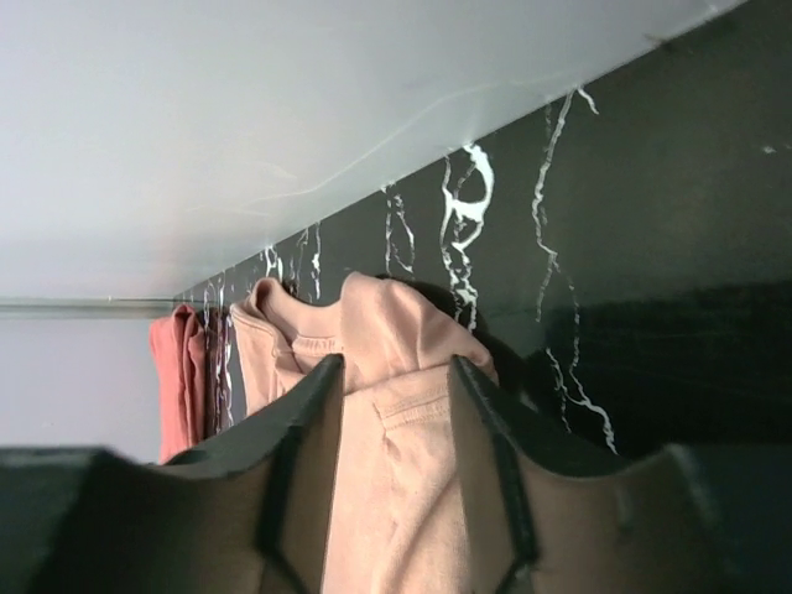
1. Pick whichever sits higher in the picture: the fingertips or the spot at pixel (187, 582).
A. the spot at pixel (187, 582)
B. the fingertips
B
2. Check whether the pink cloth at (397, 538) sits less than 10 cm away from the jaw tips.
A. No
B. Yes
B
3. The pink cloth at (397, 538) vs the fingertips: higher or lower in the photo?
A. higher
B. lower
B
